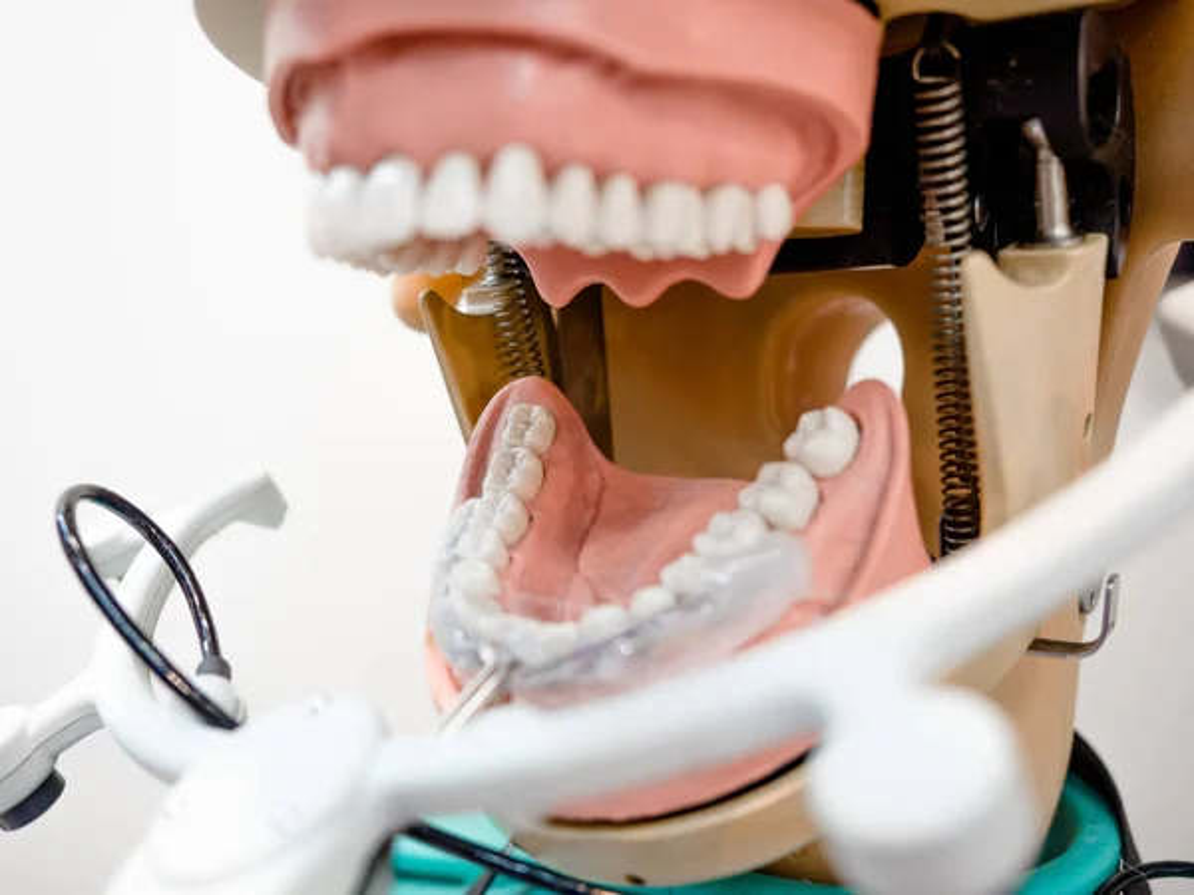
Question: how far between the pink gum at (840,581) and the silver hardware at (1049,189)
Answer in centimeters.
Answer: 5.6 cm.

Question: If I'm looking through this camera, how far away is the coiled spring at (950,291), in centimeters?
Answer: 21.7 cm.

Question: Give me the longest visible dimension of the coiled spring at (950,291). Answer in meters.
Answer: 0.062 m.

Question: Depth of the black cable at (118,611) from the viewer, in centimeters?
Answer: 20.9 cm.

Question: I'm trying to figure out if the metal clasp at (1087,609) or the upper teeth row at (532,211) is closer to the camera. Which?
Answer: The upper teeth row.

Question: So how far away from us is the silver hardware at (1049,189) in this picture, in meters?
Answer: 0.215 m.

